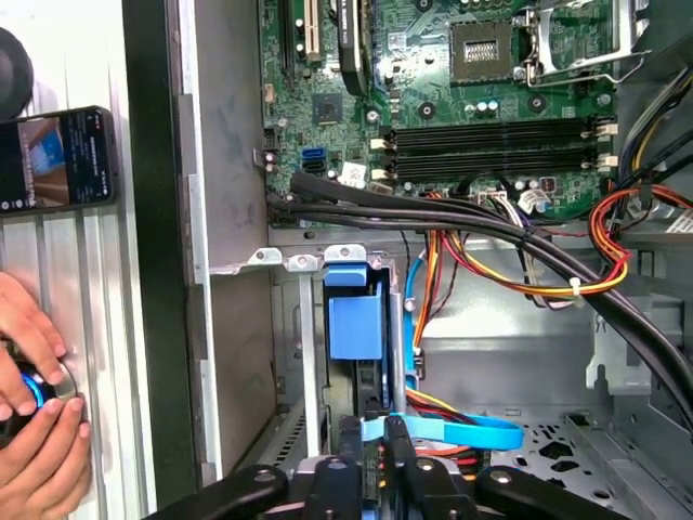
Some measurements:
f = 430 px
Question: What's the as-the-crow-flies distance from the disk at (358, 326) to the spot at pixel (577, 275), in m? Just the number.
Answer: 0.128

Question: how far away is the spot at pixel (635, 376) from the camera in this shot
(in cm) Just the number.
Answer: 25.8

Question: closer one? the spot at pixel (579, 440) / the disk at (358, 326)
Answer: disk at (358, 326)

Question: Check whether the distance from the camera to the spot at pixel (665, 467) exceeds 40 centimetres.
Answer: no

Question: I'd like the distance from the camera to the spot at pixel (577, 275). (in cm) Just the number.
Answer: 22.5

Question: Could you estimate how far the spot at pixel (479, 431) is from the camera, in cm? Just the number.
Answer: 17.1

